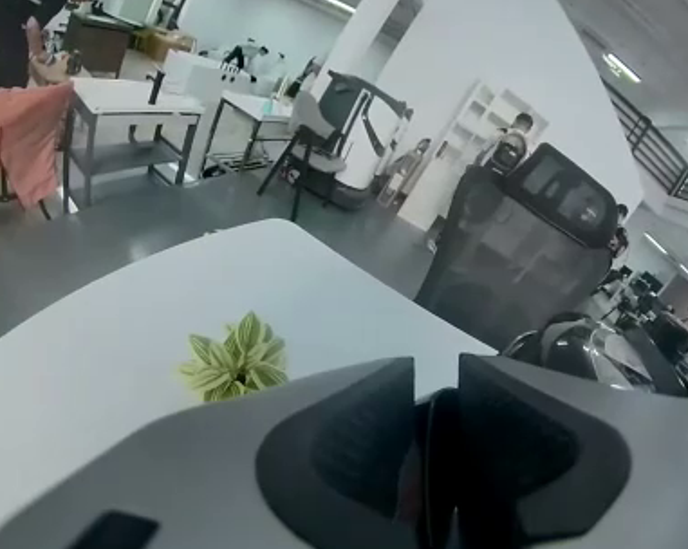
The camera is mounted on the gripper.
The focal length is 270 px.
Let me know the depth of point (x=401, y=60). Tell me briefly. About 9.0 ft from the camera.
From the camera, how far is point (x=463, y=85)? Tell me briefly. The depth is 8.4 ft.
Is distance camera to point (x=365, y=224) smaller than 4 ft? (Y/N) N
Point (x=409, y=114) or point (x=609, y=264), farther from camera? Tell me briefly. Point (x=409, y=114) is further.
depth of point (x=475, y=98)
Tell me briefly. Around 8.1 ft.
What depth does the camera see point (x=549, y=109) at? Tell me briefly. 7.4 ft.
